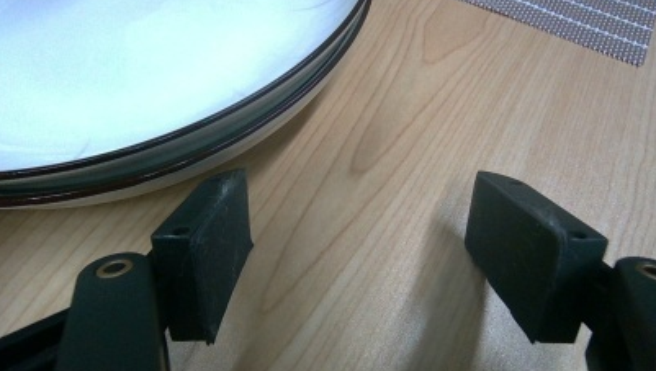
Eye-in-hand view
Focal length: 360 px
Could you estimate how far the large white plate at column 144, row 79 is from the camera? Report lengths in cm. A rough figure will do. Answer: About 12 centimeters.
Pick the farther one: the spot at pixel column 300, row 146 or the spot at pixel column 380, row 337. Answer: The spot at pixel column 300, row 146.
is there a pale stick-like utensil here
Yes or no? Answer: No.
